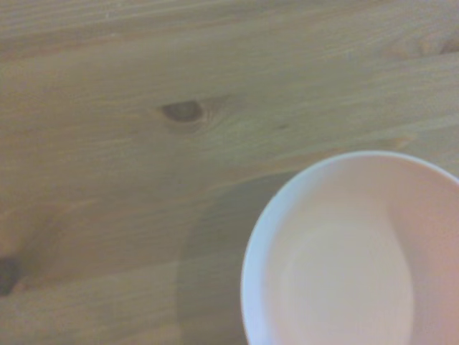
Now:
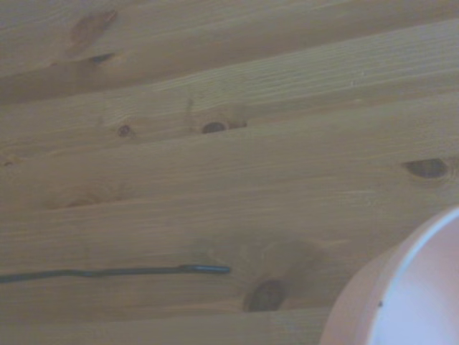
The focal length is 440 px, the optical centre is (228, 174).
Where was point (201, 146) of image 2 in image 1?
out of view
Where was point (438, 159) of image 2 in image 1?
[194, 100]
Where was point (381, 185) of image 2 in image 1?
[136, 129]
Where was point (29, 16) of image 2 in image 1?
out of view
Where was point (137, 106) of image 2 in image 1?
out of view
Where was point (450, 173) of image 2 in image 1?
[205, 115]
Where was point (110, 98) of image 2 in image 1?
out of view
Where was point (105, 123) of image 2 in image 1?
out of view
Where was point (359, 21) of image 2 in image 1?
out of view
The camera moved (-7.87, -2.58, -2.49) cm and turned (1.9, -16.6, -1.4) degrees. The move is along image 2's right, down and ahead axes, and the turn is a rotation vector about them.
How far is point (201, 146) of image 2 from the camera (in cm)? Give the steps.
Same point in image 1: out of view, so can't triangulate
Estimated depth: about 33.7 cm
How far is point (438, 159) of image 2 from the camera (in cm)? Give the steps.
Same point in image 1: (194, 100)
Lens distortion: small
Corrected for the turn = (194, 100) rotated by (-1.9, 16.6, 1.4) degrees = (325, 114)
Shift in x = 325 - 438 = -113 px
Pixels from centre = 325 - 228 = 97 px
Depth = (focal length * move right - pixels from centre * move ahead) / shift = (440 * (-7.87) - 97 * (-2.49)) / (-113) = (-3462.8 - (-241.53)) / (-113) = -3221.27 / (-113) = 28.5 cm
